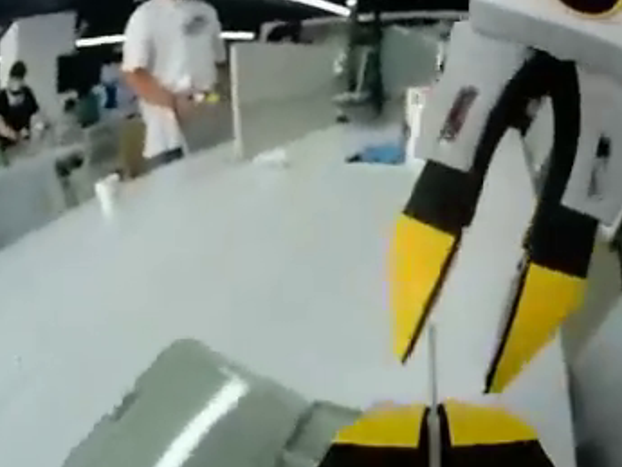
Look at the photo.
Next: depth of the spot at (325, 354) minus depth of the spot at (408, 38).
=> Looks like -14.6 feet.
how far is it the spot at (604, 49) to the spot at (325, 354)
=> Roughly 1.1 feet in a straight line.
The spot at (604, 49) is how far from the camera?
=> 0.3 feet, roughly.
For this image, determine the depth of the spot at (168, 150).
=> Roughly 4.9 feet.
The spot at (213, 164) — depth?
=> The depth is 4.0 feet.
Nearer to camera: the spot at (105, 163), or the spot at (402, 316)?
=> Should be the spot at (402, 316).
